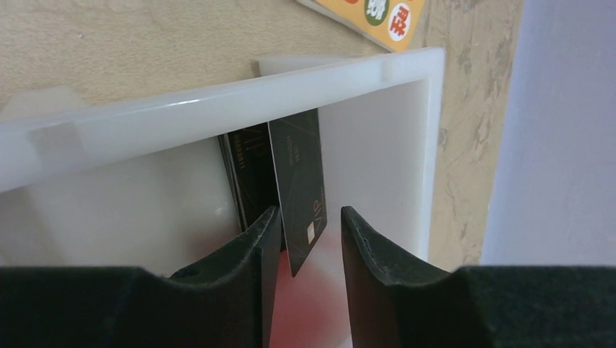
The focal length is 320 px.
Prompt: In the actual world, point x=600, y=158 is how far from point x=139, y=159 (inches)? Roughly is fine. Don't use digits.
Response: Eighteen inches.

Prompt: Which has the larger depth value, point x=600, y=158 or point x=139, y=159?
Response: Point x=600, y=158.

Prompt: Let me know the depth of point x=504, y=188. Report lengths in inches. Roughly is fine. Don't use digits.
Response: Seventeen inches.

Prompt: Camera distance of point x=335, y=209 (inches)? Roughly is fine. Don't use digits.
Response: Eight inches.

